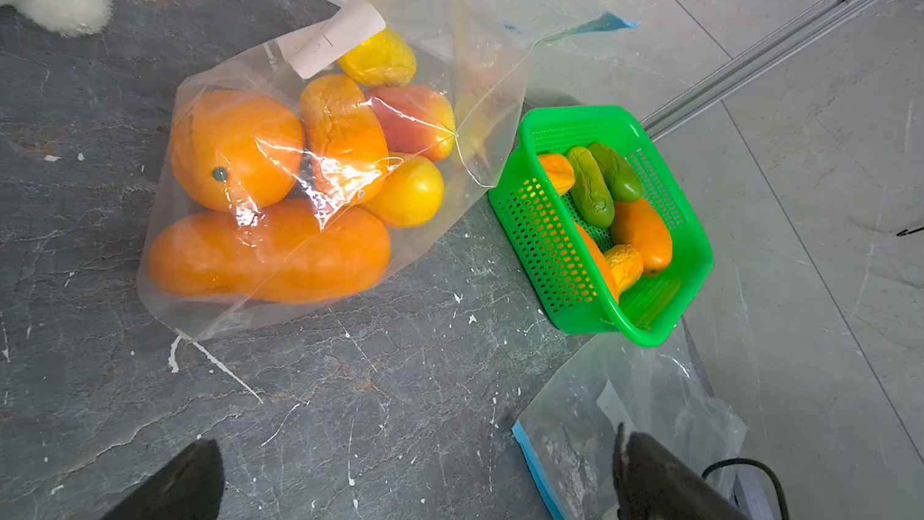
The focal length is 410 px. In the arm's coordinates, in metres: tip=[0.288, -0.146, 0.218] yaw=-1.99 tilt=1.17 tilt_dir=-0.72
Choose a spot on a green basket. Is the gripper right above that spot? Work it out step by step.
Green basket: at (532, 211)
Where the gripper would land: (214, 508)
Gap right in the image ≈ 0.242 m
Gap up in the image ≈ 0.260 m
Image right, in the arm's axes = (cos(yaw), sin(yaw)) = (cos(-1.99), sin(-1.99)) = (-0.407, -0.913)
Image up, in the arm's axes = (-sin(yaw), cos(yaw)) = (0.913, -0.407)
Move = gap right × image right + gap up × image up = 0.242 × (-0.407, -0.913) + 0.260 × (0.913, -0.407) = (0.139, -0.327) m
Target = tip + move = (0.288, -0.146) + (0.139, -0.327) = (0.427, -0.473) m
Distance to move = √(0.139² + (-0.327)²) = 0.355 m
Lined up (within 0.02 m)? 0.355 ≥ 0.02, so no
